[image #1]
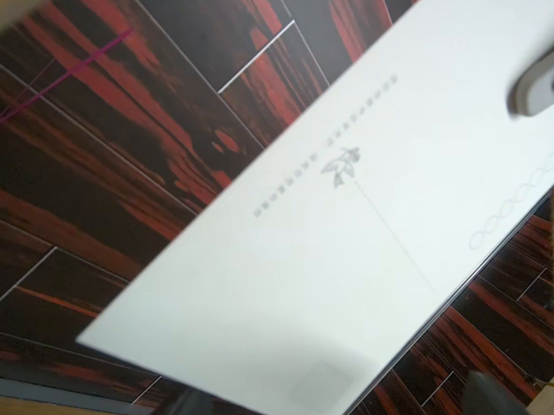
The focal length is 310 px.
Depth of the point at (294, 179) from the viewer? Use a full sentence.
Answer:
Measured from the camera, the point at (294, 179) is 8.1cm away.
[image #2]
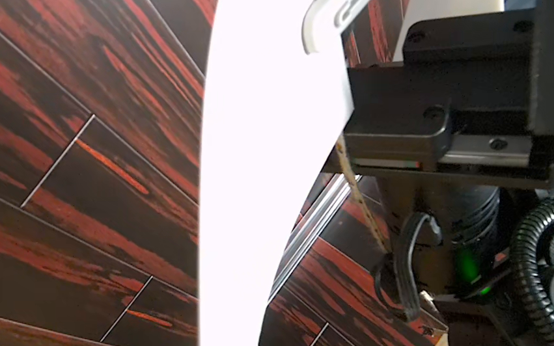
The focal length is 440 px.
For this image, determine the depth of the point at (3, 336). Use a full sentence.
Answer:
The z-distance from the camera to the point at (3, 336) is 43.2cm.
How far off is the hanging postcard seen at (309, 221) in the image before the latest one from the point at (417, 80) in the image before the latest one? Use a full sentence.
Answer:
The segment joining the point at (417, 80) in the image before the latest one and the hanging postcard seen at (309, 221) in the image before the latest one has a length of 4.7cm.
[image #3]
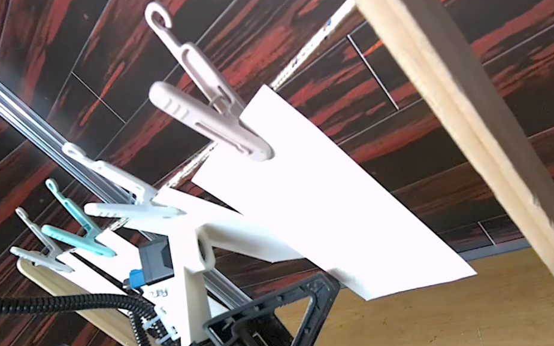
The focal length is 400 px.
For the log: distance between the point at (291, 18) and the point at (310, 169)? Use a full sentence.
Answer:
The segment joining the point at (291, 18) and the point at (310, 169) has a length of 35.8cm.
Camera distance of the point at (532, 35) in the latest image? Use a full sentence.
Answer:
Looking through the camera, the point at (532, 35) in the latest image is about 41.6cm away.
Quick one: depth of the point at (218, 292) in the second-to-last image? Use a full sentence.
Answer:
The image puts the point at (218, 292) in the second-to-last image at a depth of 8.1cm.
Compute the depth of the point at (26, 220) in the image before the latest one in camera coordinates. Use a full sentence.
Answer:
The estimated depth of the point at (26, 220) in the image before the latest one from the camera is 39.3cm.
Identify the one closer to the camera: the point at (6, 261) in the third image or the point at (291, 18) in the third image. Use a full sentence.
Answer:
Of the point at (6, 261) in the third image and the point at (291, 18) in the third image, the one in front from the camera's view is the point at (291, 18) in the third image.
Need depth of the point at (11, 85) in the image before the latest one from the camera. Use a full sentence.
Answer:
The estimated depth of the point at (11, 85) in the image before the latest one from the camera is 33.2cm.
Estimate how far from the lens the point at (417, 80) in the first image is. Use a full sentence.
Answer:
The distance from the camera to the point at (417, 80) in the first image is 8.1cm.
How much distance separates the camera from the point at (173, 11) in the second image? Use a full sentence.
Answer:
The point at (173, 11) in the second image appears at a camera distance of 42.0cm.
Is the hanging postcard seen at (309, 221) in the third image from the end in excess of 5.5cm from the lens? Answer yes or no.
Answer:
yes
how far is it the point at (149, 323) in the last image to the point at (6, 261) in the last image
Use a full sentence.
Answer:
The Euclidean distance from the point at (149, 323) in the last image to the point at (6, 261) in the last image measures 68.4cm.
